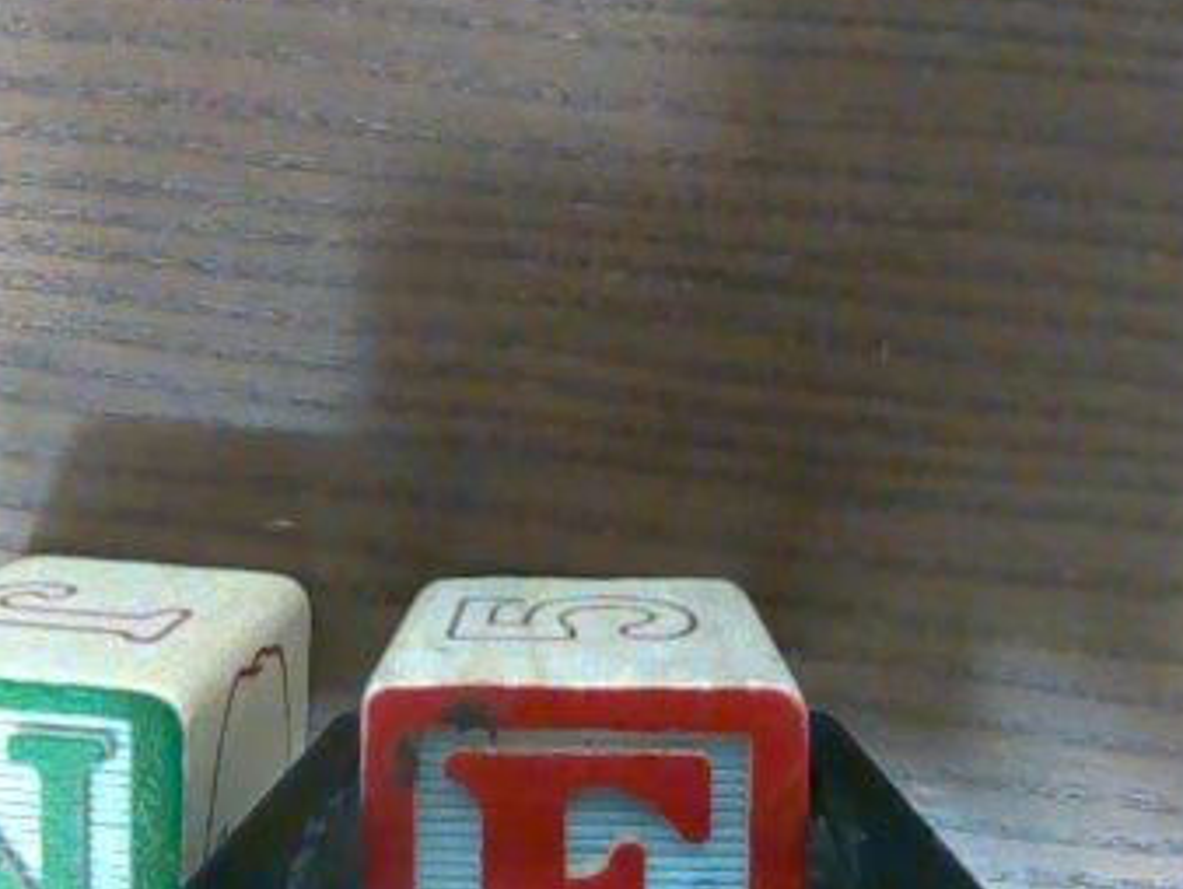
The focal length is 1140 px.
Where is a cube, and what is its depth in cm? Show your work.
Location: (589, 719)
Endpoints: (365, 794), (806, 794)
Size in pixels = 806 - 365 = 441 px
Physical size ≈ 2.9 cm
Depth = focal length · physical size / size in pixels = 1140 · 2.9 / 441 = 7.5 cm
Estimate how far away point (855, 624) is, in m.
0.105
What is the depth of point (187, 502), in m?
0.108
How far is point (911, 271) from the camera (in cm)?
10.1
